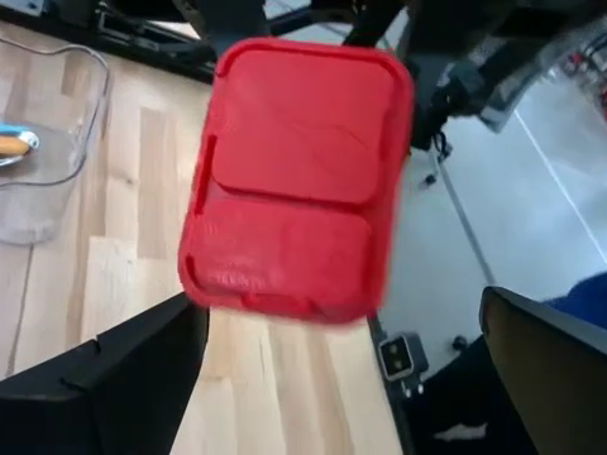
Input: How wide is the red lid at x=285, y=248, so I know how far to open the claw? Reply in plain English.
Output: 1.8 inches wide.
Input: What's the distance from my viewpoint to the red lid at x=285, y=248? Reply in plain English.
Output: Estimated at 3.6 inches.
